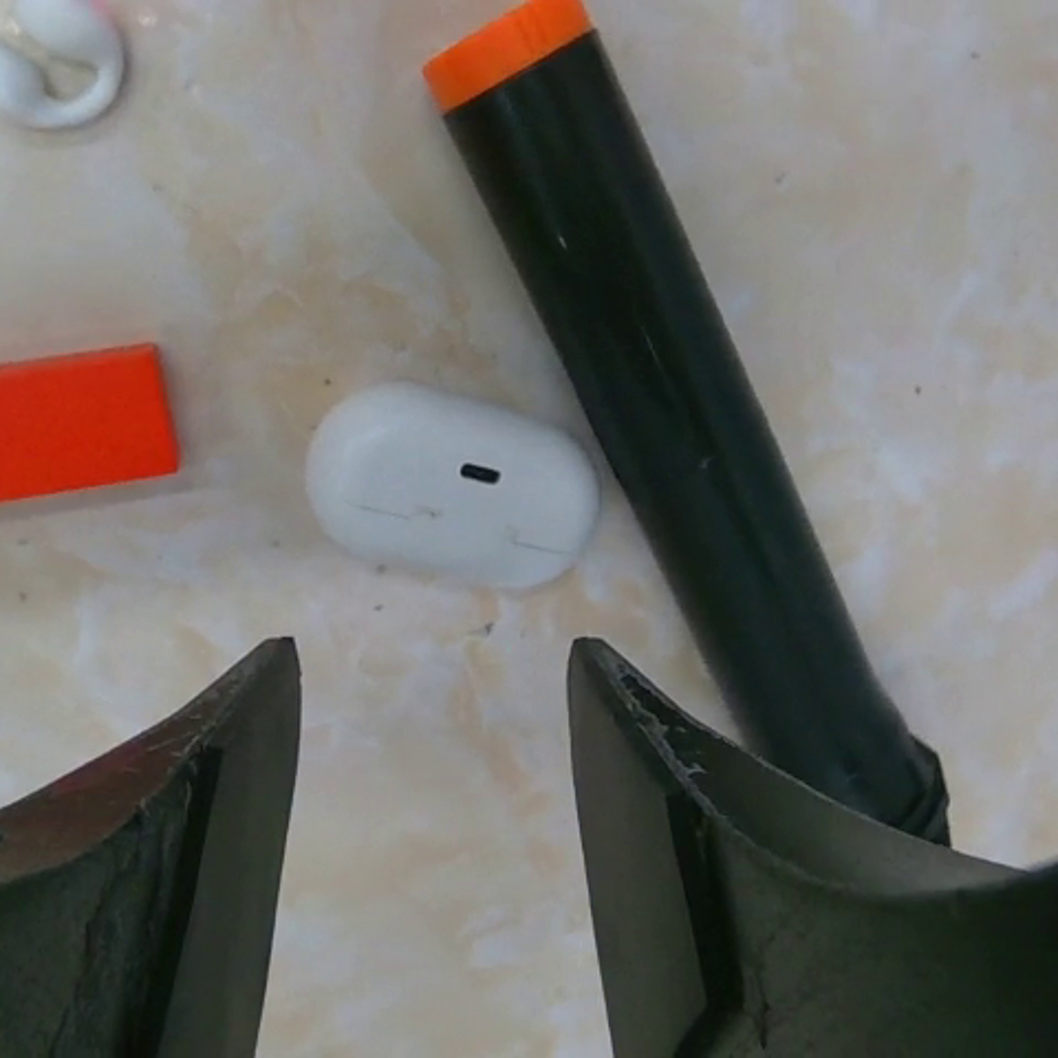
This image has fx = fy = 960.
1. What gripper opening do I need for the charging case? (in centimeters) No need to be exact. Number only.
4
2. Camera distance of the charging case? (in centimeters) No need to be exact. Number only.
20
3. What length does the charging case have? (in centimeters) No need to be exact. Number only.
6
